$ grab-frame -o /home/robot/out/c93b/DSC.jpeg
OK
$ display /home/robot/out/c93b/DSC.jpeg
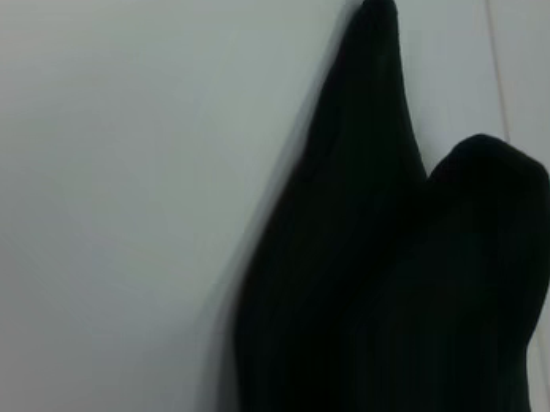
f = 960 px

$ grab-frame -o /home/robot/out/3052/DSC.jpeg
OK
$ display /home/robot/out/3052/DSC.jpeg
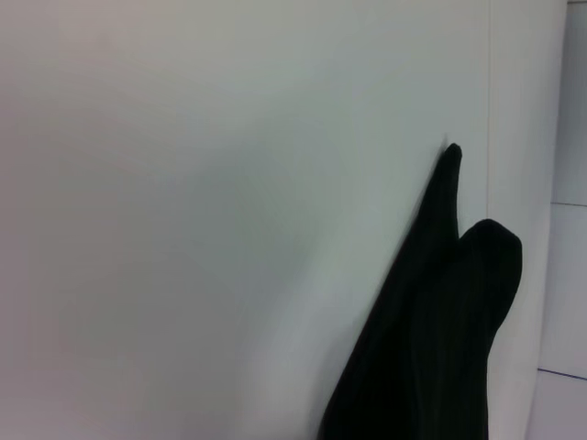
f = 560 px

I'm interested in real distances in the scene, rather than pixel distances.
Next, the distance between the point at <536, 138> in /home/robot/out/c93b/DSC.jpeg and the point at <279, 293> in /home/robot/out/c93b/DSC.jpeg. 0.285 meters
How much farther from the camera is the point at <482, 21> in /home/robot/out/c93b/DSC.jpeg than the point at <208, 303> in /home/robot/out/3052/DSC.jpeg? 0.242 meters
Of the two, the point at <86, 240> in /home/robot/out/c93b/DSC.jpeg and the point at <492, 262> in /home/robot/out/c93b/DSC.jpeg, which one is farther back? The point at <492, 262> in /home/robot/out/c93b/DSC.jpeg
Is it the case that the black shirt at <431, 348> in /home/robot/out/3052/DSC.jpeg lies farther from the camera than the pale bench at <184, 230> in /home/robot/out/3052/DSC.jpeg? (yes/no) Yes
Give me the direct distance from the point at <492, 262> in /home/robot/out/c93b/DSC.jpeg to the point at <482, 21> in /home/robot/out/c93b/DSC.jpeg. 0.124 meters
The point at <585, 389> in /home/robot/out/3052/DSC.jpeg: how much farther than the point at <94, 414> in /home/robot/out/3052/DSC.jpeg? 1.019 meters
